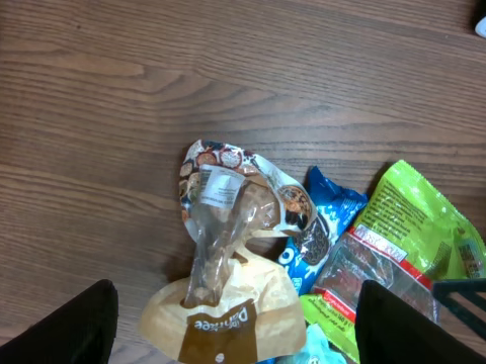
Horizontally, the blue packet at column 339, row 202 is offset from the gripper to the right.
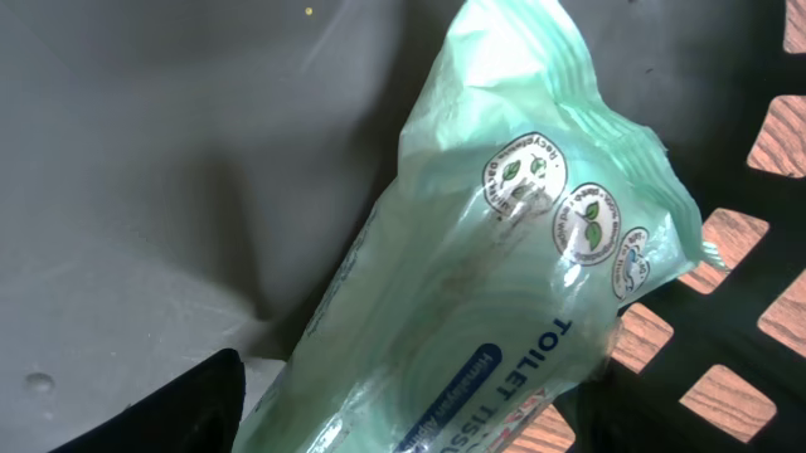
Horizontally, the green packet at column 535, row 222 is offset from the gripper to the right.
